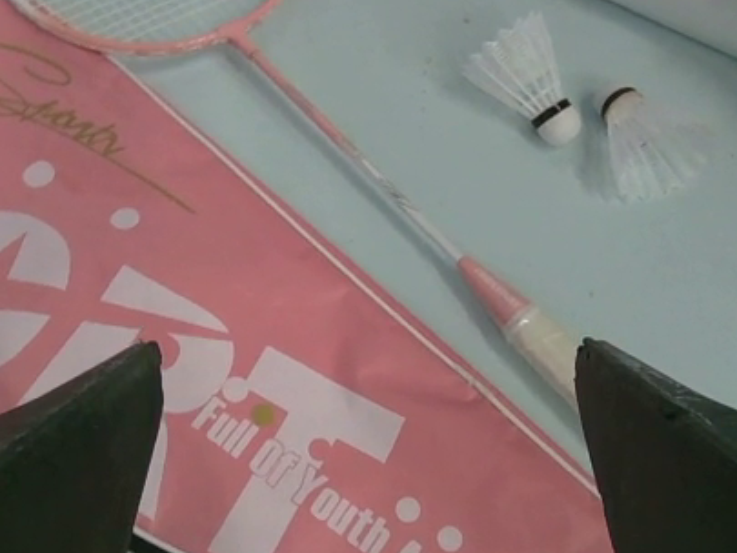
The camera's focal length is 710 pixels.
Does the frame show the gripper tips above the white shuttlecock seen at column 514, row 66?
no
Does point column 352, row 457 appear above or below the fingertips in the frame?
below
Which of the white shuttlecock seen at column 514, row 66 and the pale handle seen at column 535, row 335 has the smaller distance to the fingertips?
the pale handle
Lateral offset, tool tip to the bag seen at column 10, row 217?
left: 203 mm
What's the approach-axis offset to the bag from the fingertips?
194 mm
